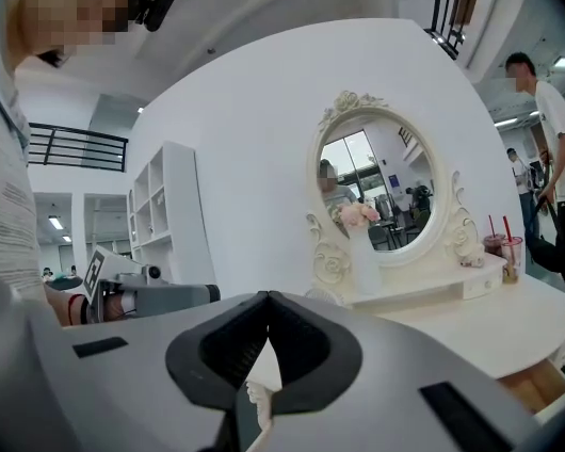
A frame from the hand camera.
1. Could you tell me how far apart point <253, 209> and point <344, 82> really are? (Unit: meters)
0.760 meters.
2. Give the depth of point <253, 209> relative to the camera. (Unit: meters)
0.837 meters.
3. From where this photo was taken, how far away is point <406, 225>? (Unit: meters)
0.546 meters.
